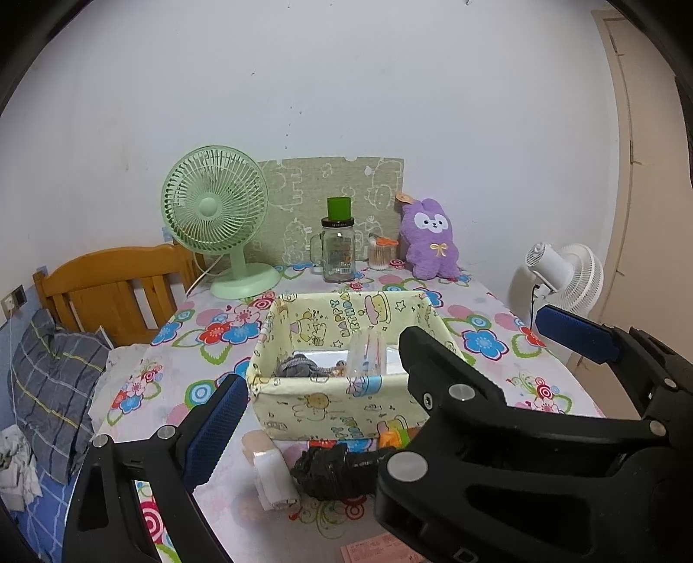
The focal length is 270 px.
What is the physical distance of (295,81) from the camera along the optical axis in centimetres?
47.8

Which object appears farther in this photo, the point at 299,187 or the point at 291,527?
the point at 299,187

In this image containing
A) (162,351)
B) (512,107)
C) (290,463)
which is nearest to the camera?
(290,463)

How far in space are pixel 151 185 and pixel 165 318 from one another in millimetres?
410

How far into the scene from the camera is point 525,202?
69.4 cm

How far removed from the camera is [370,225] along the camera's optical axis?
69.0 cm

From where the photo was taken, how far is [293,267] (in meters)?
0.685

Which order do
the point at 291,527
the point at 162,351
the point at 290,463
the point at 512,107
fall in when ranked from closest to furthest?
the point at 291,527
the point at 290,463
the point at 162,351
the point at 512,107

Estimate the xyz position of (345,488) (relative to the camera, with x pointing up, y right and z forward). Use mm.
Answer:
(-151, -3, 178)

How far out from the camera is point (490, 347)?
14.99 inches

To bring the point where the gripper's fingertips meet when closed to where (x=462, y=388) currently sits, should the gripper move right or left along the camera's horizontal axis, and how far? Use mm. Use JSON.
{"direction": "right", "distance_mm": 31}

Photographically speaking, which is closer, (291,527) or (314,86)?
(291,527)

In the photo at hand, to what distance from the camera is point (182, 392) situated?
29.9cm

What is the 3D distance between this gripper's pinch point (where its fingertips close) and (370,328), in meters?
0.216

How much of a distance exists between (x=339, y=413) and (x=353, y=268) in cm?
40.7

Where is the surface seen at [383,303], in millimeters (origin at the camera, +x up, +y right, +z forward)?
(-2, 43, 340)

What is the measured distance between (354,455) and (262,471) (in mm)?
95

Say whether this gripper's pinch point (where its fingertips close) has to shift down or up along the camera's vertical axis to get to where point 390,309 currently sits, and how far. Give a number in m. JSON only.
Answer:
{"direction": "up", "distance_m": 0.026}

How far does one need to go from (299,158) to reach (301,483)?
654 mm

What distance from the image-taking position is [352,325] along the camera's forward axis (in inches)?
13.74

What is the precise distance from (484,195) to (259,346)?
74.4 centimetres

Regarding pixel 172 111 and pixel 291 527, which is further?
pixel 172 111

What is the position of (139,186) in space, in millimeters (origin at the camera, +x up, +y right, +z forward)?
(329, -595, 525)

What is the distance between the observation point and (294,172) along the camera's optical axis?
0.600 m

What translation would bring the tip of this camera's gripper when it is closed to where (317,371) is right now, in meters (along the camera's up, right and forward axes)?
(-0.034, -0.032, 0.130)

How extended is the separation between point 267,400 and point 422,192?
65.0cm

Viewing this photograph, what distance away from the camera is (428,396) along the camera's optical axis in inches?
2.96
